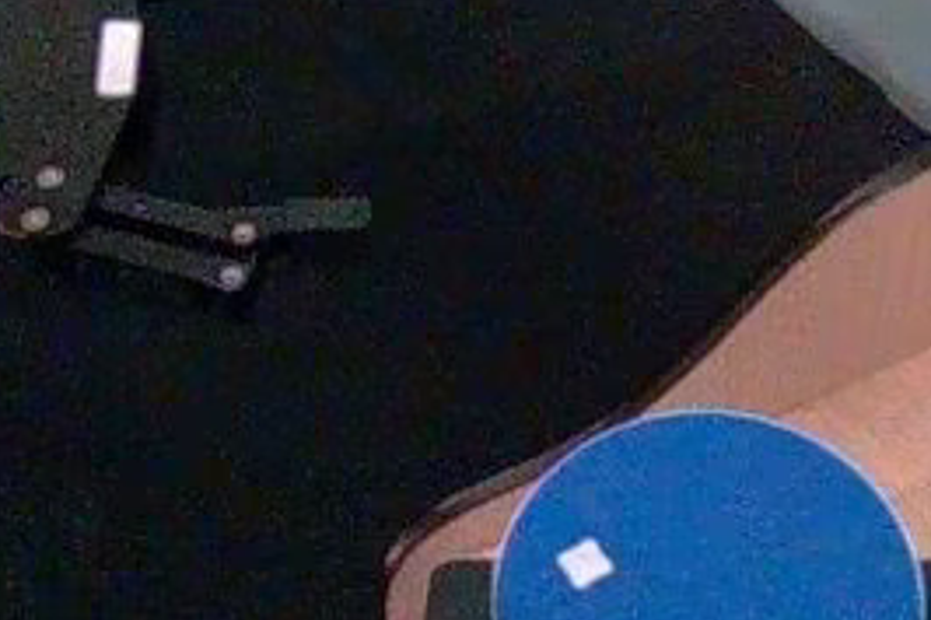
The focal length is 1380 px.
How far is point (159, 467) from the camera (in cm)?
38.7
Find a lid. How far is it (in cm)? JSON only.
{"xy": [708, 583], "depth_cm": 15.0}
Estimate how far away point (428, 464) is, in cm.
38.9
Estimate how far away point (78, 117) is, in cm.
29.7
